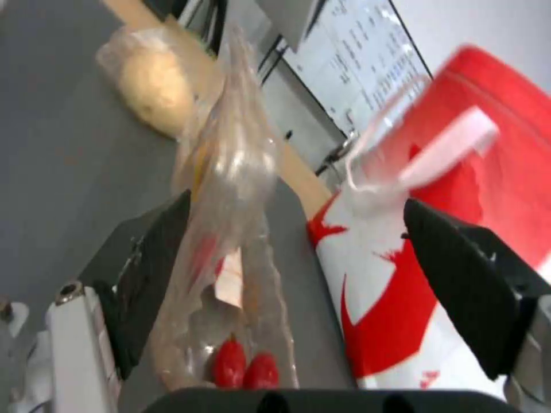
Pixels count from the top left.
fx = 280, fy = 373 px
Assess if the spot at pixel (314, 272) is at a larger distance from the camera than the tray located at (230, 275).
yes
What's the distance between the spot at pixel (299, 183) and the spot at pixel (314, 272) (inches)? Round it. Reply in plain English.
Best guess: 10 in.
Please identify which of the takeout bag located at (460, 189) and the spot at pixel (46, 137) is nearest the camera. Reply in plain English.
That would be the spot at pixel (46, 137).
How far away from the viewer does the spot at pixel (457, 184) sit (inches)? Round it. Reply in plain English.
Roughly 10 in.
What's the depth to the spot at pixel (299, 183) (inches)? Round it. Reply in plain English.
It's about 25 in away.
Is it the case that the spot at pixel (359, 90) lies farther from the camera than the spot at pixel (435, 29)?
yes
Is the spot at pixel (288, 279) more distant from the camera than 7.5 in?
yes
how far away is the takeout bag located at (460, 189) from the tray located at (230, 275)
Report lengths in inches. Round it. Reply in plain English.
About 9 in.
